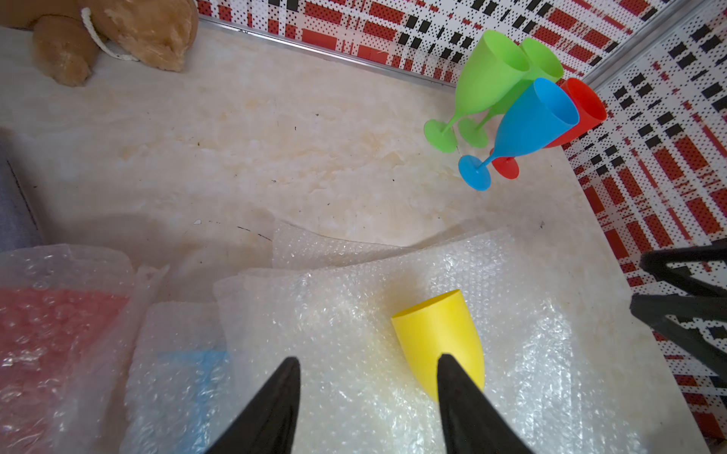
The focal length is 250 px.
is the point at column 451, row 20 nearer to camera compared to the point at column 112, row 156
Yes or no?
no
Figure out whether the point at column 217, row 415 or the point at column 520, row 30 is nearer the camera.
the point at column 217, row 415
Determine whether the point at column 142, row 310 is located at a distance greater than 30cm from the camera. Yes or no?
no
